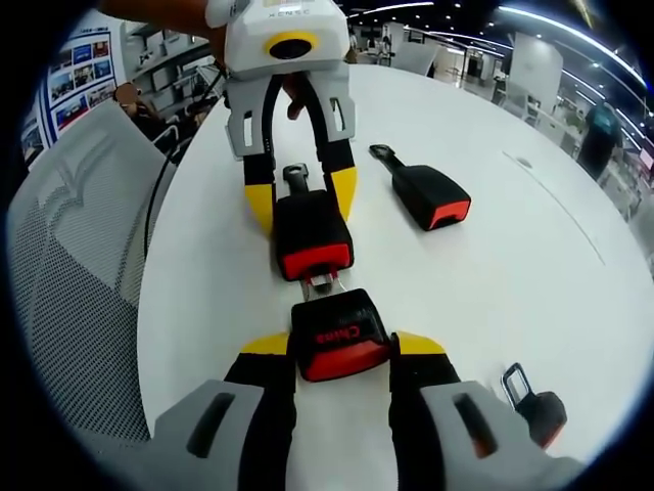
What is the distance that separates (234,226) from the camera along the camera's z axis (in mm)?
191

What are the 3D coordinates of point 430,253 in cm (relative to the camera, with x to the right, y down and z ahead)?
(7.9, 0.9, 16.4)

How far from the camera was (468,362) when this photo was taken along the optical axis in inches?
4.18

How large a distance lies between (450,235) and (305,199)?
0.427 ft

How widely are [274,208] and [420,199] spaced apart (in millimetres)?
121

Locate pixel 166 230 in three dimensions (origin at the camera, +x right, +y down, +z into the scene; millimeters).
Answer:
(-191, -13, 193)

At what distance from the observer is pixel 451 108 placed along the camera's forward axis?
0.460 m

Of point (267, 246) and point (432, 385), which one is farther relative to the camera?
point (267, 246)

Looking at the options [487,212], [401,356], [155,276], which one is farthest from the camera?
[487,212]

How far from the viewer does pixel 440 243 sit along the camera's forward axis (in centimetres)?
16.9

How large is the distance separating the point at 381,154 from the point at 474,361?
0.243 m

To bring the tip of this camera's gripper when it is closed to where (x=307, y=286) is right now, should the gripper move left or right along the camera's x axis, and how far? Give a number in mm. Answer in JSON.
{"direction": "left", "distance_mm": 23}

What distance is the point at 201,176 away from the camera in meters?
0.259

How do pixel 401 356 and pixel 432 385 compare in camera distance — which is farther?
pixel 401 356

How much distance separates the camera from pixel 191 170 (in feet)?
0.906

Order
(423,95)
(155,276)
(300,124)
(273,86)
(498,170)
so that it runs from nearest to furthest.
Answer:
(273,86), (155,276), (498,170), (300,124), (423,95)

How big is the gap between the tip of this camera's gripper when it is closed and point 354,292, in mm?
33

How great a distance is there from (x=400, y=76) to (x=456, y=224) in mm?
1067

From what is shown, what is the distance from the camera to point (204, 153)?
1.017 ft

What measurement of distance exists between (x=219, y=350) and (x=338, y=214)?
5.11 inches

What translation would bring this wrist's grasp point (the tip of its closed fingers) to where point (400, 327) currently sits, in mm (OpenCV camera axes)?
(39, -6, 2)

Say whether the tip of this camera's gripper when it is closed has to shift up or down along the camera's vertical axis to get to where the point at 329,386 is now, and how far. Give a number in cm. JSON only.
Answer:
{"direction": "down", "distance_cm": 2.2}

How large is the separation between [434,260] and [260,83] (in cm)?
19.0

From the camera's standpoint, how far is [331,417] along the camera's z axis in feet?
0.305

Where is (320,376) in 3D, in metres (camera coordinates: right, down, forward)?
(-0.007, 0.070, 0.097)

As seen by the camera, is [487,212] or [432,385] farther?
[487,212]

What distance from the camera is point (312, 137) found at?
0.308m
